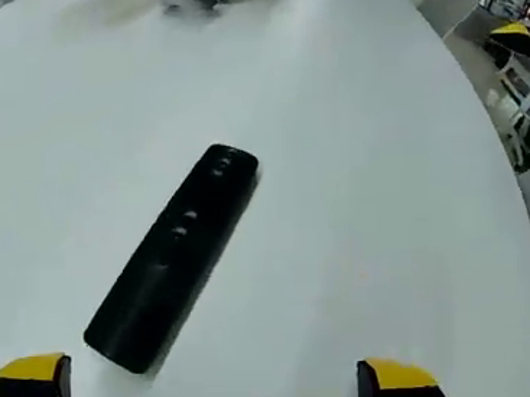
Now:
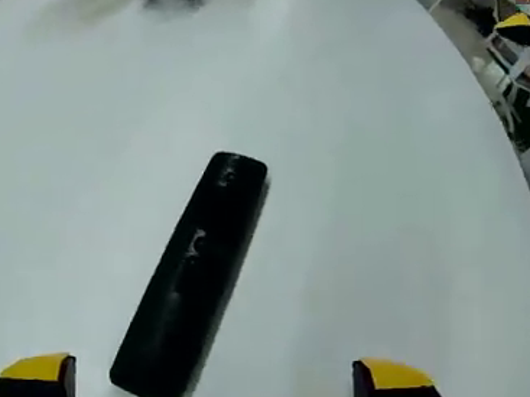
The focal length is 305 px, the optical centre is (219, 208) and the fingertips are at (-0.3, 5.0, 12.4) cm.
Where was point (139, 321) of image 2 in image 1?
[119, 288]
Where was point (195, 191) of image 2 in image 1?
[189, 176]
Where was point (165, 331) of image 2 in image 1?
[144, 299]
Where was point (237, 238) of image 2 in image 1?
[222, 221]
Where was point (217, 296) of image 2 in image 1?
[197, 272]
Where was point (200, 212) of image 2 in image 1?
[190, 195]
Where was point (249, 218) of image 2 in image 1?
[236, 205]
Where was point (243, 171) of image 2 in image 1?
[236, 162]
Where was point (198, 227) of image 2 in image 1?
[189, 208]
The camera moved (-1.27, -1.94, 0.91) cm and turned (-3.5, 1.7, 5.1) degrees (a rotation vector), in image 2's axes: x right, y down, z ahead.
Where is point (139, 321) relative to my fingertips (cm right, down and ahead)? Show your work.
Match in image 1: (119, 288)
Lens distortion: small
With the camera's turn undone = (119, 288) rotated by (3.5, -1.7, -5.1) degrees = (117, 278)
Shift in y = 278 − 321 = -43 px
Pixels from centre = 278 − 208 = 70 px
Depth = (focal length × move down − pixels from centre × move ahead) ÷ shift = (305 × (-1.94) − 70 × 0.91) ÷ (-43) = (-591.7 − 63.7) ÷ (-43) = -655.4 ÷ (-43) = 15.2 cm
Right of the camera ≈ -4.3 cm
Down from the camera ≈ 6.1 cm
Offset = (right, down, depth) − fingertips = (-4.3, 6.1, 15.2) − (-0.3, 5.0, 12.4) = (-4.0, 1.1, 2.8) cm
Between the fingers? no
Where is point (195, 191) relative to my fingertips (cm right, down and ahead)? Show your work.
Match in image 1: (189, 176)
Lens distortion: small
With the camera's turn undone = (189, 176) rotated by (3.5, -1.7, -5.1) degrees = (176, 160)
Shift in y = 160 − 191 = -31 px
Pixels from centre = 160 − 208 = -48 px
Depth = (focal length × move down − pixels from centre × move ahead) ÷ shift = (305 × (-1.94) − (-48) × 0.91) ÷ (-31) = (-591.7 − (-43.68)) ÷ (-31) = -548.02 ÷ (-31) = 17.7 cm
Right of the camera = (x − centre x) × depth ÷ focal length = (195 − 219) × 17.7 ÷ 305 = -1.4 cm
Down from the camera = (y − centre y) × depth ÷ focal length = (191 − 208) × 17.7 ÷ 305 = -1.0 cm
Offset = (right, down, depth) − fingertips = (-1.4, -1.0, 17.7) − (-0.3, 5.0, 12.4) = (-1.1, -6.0, 5.3) cm
Between the fingers? no
